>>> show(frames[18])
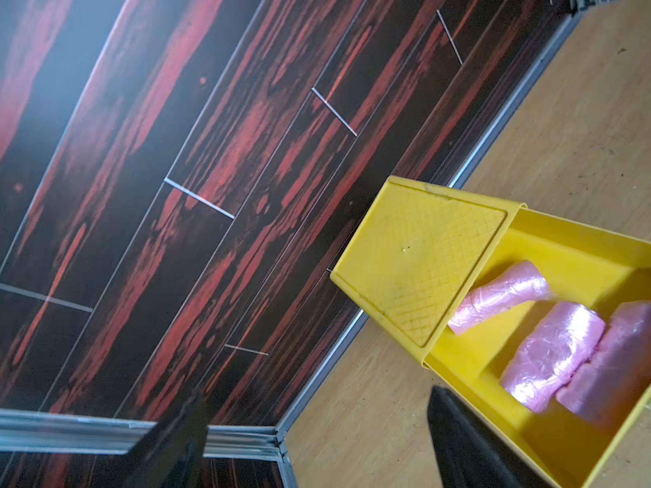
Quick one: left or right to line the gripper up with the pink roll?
Right.
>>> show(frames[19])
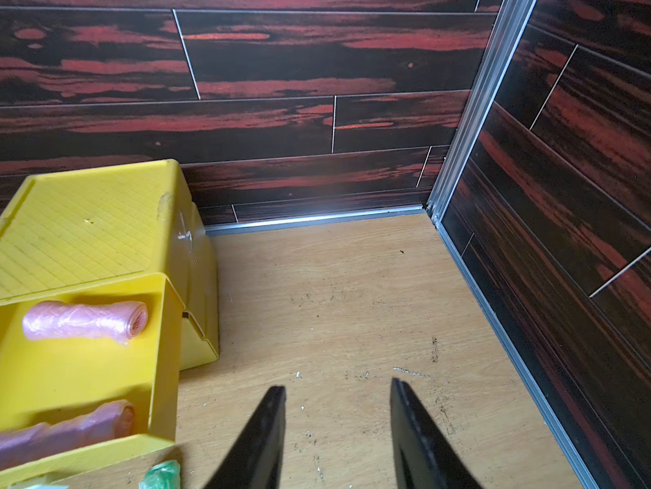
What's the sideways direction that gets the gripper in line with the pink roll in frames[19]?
Left.
